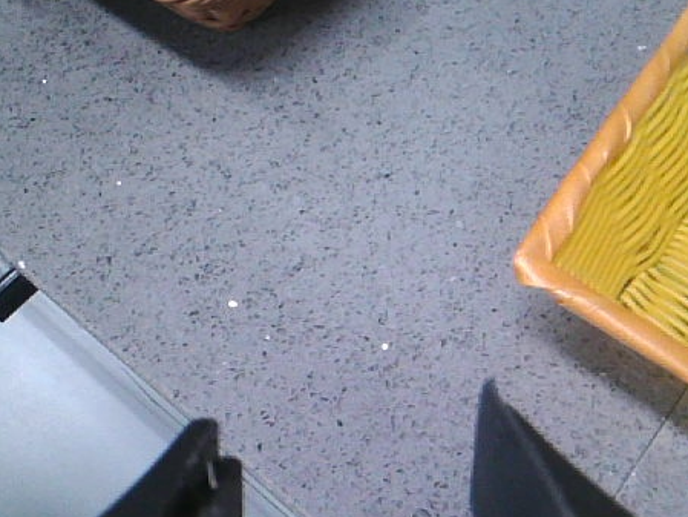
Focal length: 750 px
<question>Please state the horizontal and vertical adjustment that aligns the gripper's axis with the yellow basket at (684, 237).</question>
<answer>Right 14.9 cm; down 3.7 cm.</answer>
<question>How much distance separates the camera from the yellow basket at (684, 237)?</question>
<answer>Roughly 33.6 cm.</answer>
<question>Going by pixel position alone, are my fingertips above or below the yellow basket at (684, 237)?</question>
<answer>Below.</answer>
